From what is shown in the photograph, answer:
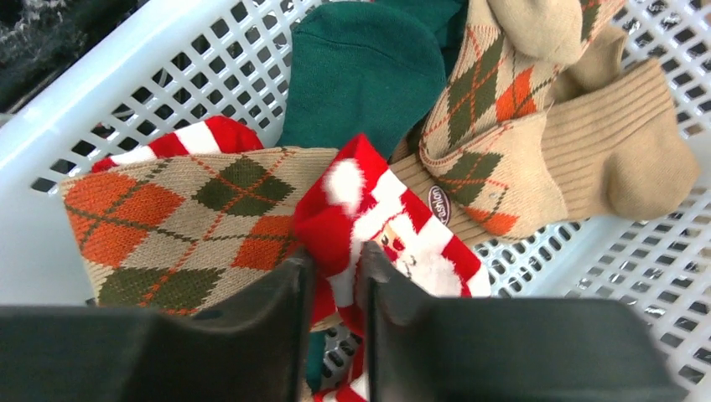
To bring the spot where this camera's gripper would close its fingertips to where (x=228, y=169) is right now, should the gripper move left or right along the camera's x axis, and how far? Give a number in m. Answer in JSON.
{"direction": "left", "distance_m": 0.047}

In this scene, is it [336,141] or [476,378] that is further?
[336,141]

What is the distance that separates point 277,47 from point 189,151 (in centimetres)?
6.8

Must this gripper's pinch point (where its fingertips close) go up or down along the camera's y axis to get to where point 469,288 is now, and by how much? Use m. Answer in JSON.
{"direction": "down", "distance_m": 0.019}

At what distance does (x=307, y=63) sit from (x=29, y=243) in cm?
14.3

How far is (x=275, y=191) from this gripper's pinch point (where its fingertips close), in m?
0.041

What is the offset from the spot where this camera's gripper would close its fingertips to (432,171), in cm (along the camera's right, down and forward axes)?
(4.6, -3.5, 3.5)

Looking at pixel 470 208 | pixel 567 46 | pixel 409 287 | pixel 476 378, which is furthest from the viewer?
pixel 470 208

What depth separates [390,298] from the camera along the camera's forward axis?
83 millimetres

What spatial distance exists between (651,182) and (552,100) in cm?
7.3

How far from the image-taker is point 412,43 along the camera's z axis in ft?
0.563

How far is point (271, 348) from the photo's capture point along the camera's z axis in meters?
0.073

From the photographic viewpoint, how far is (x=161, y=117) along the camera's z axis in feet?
0.542

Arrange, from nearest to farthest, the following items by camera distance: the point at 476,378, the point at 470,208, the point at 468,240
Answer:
the point at 476,378 < the point at 470,208 < the point at 468,240

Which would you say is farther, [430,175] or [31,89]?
[430,175]

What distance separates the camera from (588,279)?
217 mm

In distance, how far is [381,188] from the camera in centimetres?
14.2

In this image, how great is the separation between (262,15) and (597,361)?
0.554 feet

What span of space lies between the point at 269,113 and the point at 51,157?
0.342 feet

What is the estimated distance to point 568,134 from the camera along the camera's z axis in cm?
21.2

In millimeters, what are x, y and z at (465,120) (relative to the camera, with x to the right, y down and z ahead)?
(58, -45, 192)

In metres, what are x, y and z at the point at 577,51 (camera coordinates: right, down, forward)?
(0.106, -0.074, 0.172)

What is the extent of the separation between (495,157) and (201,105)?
6.07 inches

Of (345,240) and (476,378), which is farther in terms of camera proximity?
(345,240)

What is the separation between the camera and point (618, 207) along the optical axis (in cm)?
22.0

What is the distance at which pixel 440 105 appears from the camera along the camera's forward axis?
182 millimetres

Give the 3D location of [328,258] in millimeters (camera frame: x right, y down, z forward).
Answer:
(-10, 19, 129)
